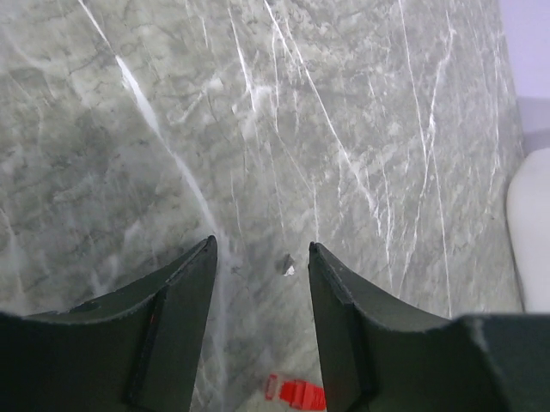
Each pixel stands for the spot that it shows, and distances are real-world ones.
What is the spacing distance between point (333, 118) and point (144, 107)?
127mm

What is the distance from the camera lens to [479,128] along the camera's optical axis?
0.42 m

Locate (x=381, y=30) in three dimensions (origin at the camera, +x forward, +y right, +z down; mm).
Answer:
(273, 89, -146)

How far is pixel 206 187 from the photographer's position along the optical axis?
15.5 centimetres

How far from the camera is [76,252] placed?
118 mm

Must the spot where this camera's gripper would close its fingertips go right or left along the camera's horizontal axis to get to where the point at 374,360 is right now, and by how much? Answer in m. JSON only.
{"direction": "right", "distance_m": 0.023}

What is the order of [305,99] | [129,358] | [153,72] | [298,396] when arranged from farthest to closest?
[305,99] > [298,396] > [153,72] > [129,358]

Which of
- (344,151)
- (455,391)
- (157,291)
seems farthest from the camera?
(344,151)

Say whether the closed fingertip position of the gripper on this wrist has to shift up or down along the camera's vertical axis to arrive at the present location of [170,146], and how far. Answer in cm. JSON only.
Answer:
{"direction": "up", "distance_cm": 4.4}

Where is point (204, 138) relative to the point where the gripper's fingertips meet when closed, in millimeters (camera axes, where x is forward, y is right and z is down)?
(7, -26, -50)

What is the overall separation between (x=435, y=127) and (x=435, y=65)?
6.7 centimetres

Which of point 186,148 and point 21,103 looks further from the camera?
point 186,148

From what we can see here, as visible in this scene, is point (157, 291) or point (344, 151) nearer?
point (157, 291)

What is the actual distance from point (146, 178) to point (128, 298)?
2.59 inches

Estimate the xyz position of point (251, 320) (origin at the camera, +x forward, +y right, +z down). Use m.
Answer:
(0.167, -0.011, 0.056)

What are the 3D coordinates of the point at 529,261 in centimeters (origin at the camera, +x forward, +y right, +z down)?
(46.4, 35.7, 7.4)

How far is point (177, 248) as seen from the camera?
144 millimetres

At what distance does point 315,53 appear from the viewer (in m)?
0.21

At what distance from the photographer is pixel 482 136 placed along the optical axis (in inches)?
16.88

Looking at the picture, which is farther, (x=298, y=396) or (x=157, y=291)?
(x=298, y=396)

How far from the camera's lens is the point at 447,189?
341mm

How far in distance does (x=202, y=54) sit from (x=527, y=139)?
0.66 metres

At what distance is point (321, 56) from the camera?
218mm

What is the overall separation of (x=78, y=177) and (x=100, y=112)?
0.087 feet

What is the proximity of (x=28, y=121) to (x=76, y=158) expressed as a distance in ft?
0.06

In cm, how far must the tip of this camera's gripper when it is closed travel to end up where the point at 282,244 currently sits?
3.6

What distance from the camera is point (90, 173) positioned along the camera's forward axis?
12.3cm
